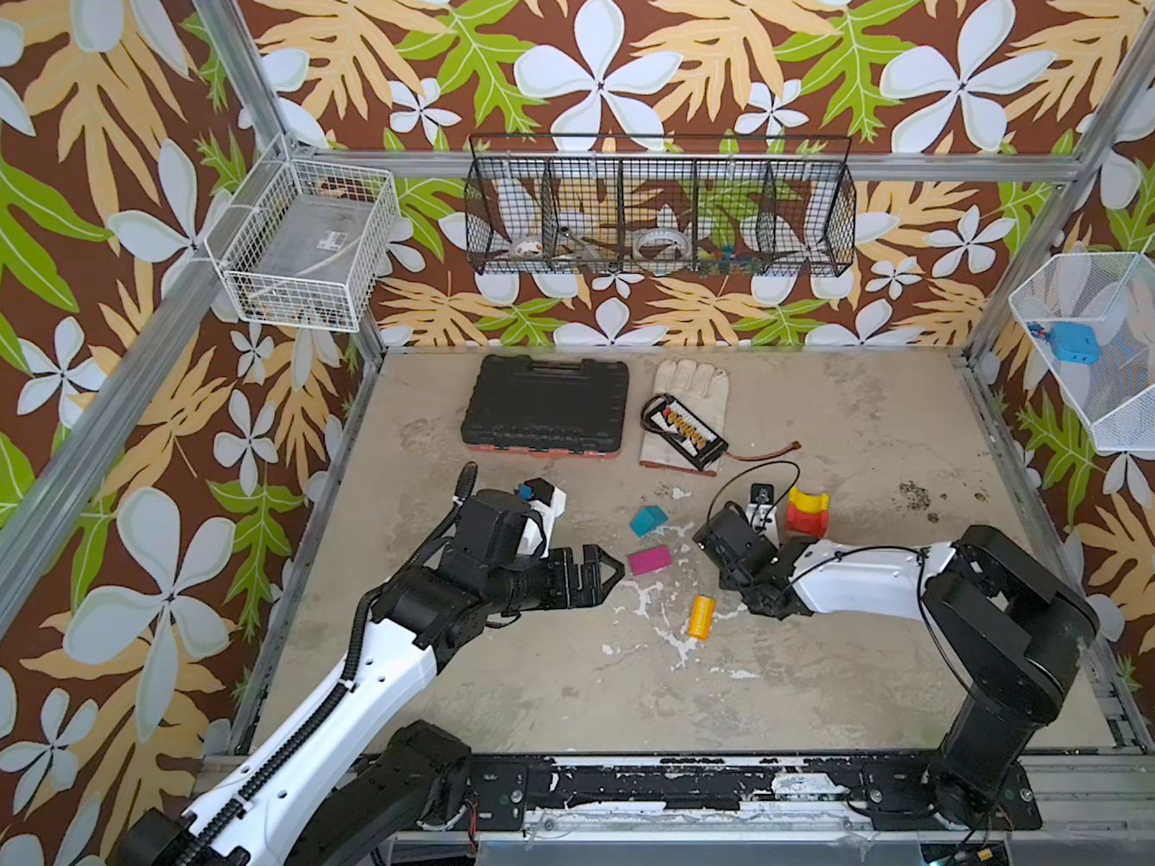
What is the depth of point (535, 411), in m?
1.078
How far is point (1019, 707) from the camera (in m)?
0.484
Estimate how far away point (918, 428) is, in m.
1.114
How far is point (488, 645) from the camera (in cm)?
87.8
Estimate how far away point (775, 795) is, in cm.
76.5
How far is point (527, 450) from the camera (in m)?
1.042
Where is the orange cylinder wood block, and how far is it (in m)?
(699, 621), 0.882 m
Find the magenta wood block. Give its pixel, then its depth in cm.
(656, 558), 96.2 cm
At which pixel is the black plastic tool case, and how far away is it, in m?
(517, 403), 1.094 m
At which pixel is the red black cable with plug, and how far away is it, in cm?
(796, 444), 108.4 cm
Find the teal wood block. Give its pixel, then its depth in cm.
(643, 522), 97.7 cm
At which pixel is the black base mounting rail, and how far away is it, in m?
(709, 791), 0.765 m
